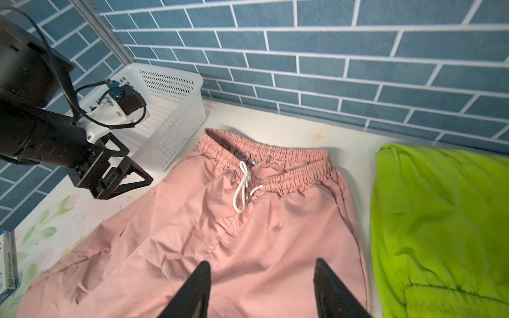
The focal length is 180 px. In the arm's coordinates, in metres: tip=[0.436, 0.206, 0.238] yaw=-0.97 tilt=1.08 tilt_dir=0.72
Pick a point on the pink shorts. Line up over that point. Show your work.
Pink shorts: pixel (121, 276)
Spot straight below the gripper: (289, 286)
Gap right in the image ~ -0.277 m
Gap up in the image ~ 0.017 m
Image right, in the arm's axes = (cos(yaw), sin(yaw)) = (cos(-0.97), sin(-0.97)) = (0.565, -0.825)
Image up, in the arm's axes = (-sin(yaw), cos(yaw)) = (0.825, 0.565)
Move = gap right * image right + gap up * image up = -0.277 * (0.565, -0.825) + 0.017 * (0.825, 0.565) = (-0.142, 0.238) m
New position = tip + move = (0.436, 0.206) + (-0.142, 0.238) = (0.294, 0.444) m
Length of the move = sqrt((-0.142)**2 + 0.238**2) = 0.277 m
Already lined up (within 0.02 m)? 0.277 >= 0.02, so no
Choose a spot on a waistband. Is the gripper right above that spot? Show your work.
Waistband: pixel (223, 146)
Spot straight below the gripper: (289, 286)
Gap right in the image ~ -0.129 m
Gap up in the image ~ 0.270 m
Image right, in the arm's axes = (cos(yaw), sin(yaw)) = (cos(-0.97), sin(-0.97)) = (0.565, -0.825)
Image up, in the arm's axes = (-sin(yaw), cos(yaw)) = (0.825, 0.565)
Move = gap right * image right + gap up * image up = -0.129 * (0.565, -0.825) + 0.270 * (0.825, 0.565) = (0.150, 0.259) m
New position = tip + move = (0.436, 0.206) + (0.150, 0.259) = (0.586, 0.465) m
Length of the move = sqrt(0.150**2 + 0.259**2) = 0.299 m
Lined up (within 0.02 m)? 0.299 >= 0.02, so no
